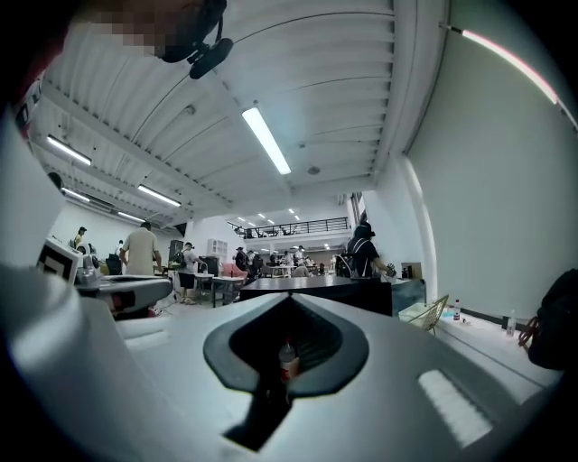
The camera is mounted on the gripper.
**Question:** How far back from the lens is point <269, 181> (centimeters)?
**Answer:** 294 cm from the camera.

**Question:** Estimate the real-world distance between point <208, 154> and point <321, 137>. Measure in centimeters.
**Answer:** Close to 190 cm.

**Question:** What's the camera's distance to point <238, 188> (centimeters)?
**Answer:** Close to 312 cm.

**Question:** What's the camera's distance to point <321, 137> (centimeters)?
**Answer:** Around 181 cm.

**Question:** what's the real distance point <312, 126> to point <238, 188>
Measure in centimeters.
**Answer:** Estimated: 220 cm.

